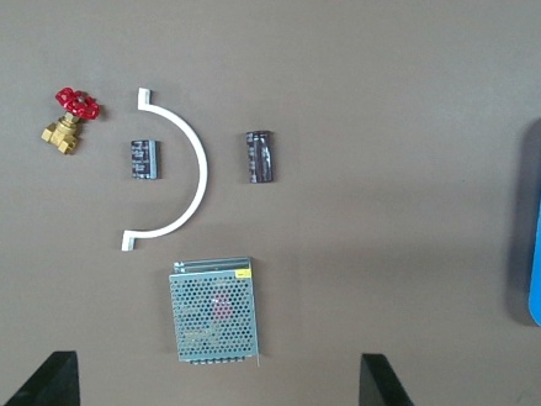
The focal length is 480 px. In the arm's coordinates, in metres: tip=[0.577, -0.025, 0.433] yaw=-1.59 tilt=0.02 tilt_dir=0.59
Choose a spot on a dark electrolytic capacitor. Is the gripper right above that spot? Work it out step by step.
Dark electrolytic capacitor: at (260, 156)
Where the gripper would land: (246, 223)
Error right in the picture ~ 0.018 m
Error up in the picture ~ 0.084 m
Picture right, in the arm's axes = (cos(yaw), sin(yaw)) = (cos(-1.59), sin(-1.59)) = (-0.019, -1.000)
Picture up, in the arm's axes = (-sin(yaw), cos(yaw)) = (1.000, -0.019)
Move = error right * picture right + error up * picture up = 0.018 * (-0.019, -1.000) + 0.084 * (1.000, -0.019) = (0.084, -0.020) m
Goal = tip + move = (0.577, -0.025) + (0.084, -0.020) = (0.661, -0.045) m
Distance to move = sqrt(0.084**2 + (-0.020)**2) = 0.086 m
Lined up (within 0.02 m)? 0.086 >= 0.02, so no
